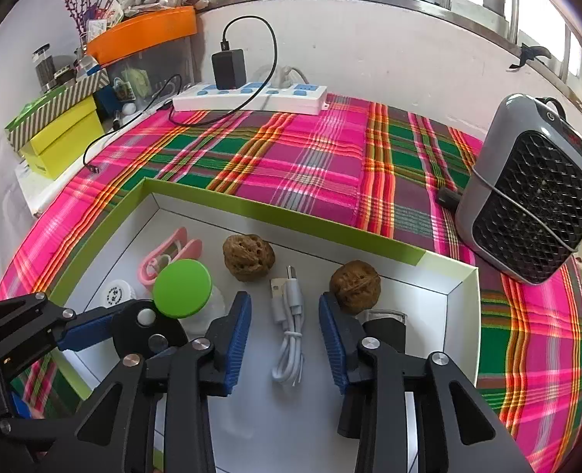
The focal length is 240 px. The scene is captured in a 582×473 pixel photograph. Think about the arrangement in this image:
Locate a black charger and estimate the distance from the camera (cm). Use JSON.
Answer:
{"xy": [228, 69], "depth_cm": 28.6}

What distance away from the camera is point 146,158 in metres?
0.24

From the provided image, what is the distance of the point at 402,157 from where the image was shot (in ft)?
0.76

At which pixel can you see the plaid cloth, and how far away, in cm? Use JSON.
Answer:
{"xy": [303, 161], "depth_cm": 22.0}

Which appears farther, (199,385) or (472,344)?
(472,344)

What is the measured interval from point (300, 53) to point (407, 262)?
0.44 meters

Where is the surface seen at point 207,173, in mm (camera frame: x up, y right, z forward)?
(60, -79, 210)

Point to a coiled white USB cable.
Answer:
(287,339)

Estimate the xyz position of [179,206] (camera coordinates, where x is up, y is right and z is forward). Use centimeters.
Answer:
(2.3, -8.5, 16.6)

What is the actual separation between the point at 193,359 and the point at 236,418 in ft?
0.19

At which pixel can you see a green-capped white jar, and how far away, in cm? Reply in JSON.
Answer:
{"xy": [182, 289], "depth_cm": 10.6}

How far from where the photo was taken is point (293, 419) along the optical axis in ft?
0.30

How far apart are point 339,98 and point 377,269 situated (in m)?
0.33

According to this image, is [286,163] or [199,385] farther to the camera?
[286,163]

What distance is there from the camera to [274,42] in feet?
1.13

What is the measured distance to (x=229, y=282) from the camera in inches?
5.54

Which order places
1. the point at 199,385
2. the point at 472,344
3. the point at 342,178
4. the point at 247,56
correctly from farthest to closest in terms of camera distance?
the point at 247,56
the point at 342,178
the point at 472,344
the point at 199,385

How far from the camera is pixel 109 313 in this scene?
91 millimetres

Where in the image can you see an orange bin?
[142, 29]

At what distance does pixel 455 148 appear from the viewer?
26.3cm

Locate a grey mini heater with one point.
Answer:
[532,207]

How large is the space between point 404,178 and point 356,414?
0.658 feet

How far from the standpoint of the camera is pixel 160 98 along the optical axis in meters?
0.39
